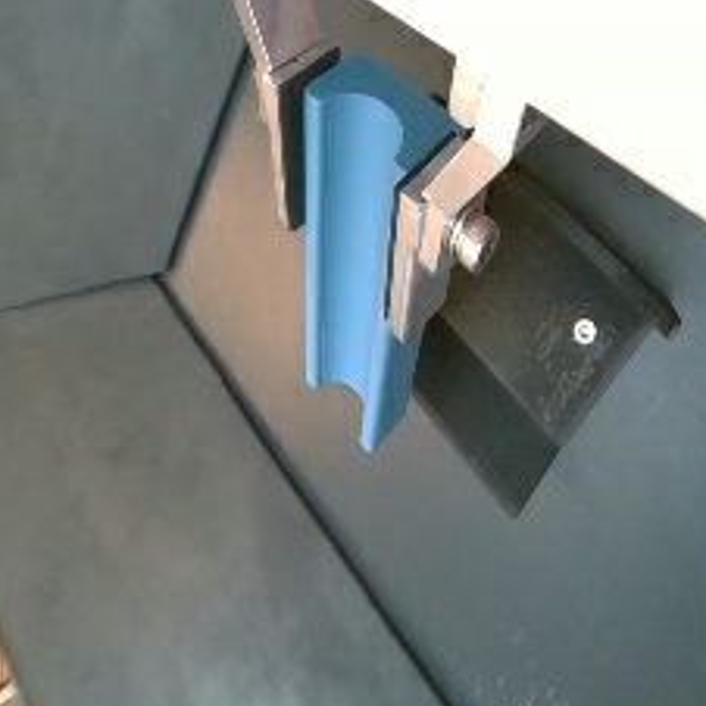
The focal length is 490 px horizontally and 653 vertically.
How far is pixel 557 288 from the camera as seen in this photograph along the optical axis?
10.22 inches

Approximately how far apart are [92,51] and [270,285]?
17.4cm

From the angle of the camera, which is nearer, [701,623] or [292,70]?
[292,70]

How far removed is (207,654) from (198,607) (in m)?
0.024

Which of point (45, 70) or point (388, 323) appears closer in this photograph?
point (388, 323)

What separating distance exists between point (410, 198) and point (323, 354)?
0.090 m

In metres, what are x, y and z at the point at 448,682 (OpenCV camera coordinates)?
(0.063, 0.164, 0.325)

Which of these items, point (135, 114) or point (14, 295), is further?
point (14, 295)

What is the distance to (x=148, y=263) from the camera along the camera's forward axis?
40.6cm

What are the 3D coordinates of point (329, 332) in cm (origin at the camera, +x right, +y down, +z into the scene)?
(-0.9, -0.5, 17.5)

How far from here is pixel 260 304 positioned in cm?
36.9

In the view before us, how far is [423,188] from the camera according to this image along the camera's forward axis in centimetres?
10.2

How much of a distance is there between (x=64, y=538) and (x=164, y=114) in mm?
246

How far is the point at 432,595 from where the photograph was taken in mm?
324

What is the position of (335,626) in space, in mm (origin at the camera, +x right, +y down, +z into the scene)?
(-12, 139, 331)

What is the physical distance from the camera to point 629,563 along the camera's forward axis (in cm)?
26.4

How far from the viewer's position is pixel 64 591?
0.334 metres

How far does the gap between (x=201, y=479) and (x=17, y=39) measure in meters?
0.264

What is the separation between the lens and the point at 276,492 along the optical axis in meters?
0.360

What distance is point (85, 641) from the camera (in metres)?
0.324

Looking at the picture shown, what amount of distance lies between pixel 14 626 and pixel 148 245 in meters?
0.230

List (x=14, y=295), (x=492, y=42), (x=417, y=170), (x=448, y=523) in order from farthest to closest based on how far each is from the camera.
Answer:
(x=14, y=295), (x=448, y=523), (x=417, y=170), (x=492, y=42)

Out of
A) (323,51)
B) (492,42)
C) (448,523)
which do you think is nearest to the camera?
(492,42)
